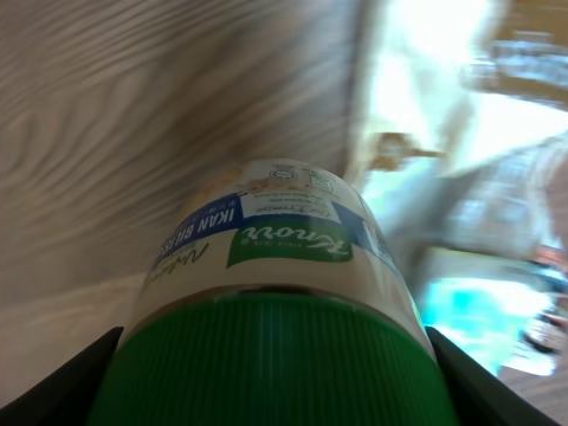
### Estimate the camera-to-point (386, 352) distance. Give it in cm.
6.3

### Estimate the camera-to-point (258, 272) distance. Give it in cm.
6.9

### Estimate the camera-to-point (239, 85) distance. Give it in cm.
21.6

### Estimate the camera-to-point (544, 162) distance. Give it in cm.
23.1

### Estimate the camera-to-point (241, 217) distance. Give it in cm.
8.4

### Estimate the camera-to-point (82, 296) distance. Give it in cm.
28.1

